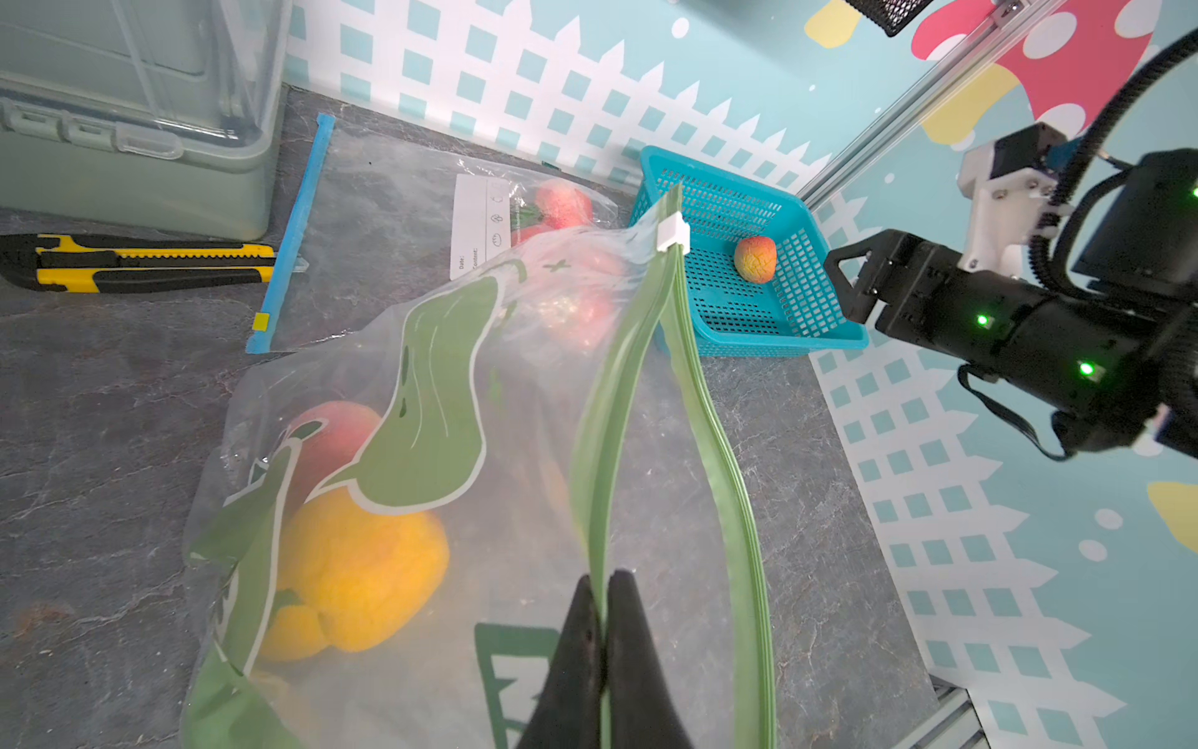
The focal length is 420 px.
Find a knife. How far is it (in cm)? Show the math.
Location: (141, 263)
Opposite edges: (138, 238), (138, 293)
Size in the image = 293 - 238 = 55 px
Real size: about 4.0 cm
Distance = focal length * real size / size in the image = 420 * 4.0 / 55 = 30.5 cm
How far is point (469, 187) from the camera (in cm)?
42.4
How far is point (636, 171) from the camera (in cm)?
67.4
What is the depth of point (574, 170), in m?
0.649
